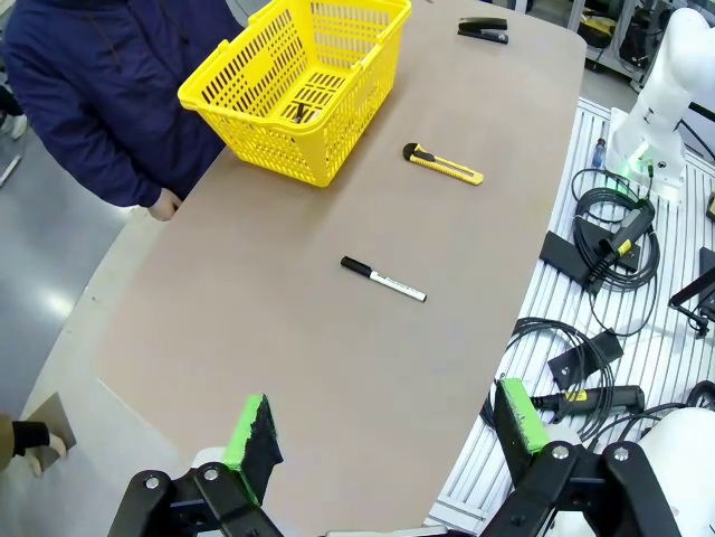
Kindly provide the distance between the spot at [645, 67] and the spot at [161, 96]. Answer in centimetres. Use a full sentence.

As the crow flies, the spot at [645, 67] to the spot at [161, 96] is 245.5 centimetres.

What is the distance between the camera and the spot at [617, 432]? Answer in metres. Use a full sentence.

The spot at [617, 432] lies at roughly 0.558 metres from the camera.

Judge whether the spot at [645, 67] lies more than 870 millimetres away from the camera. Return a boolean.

True

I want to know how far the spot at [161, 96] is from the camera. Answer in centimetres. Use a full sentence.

The estimated depth of the spot at [161, 96] from the camera is 68.2 centimetres.

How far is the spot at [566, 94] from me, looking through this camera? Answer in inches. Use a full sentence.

Measured from the camera, the spot at [566, 94] is 28.0 inches away.

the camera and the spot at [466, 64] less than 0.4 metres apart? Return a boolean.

False

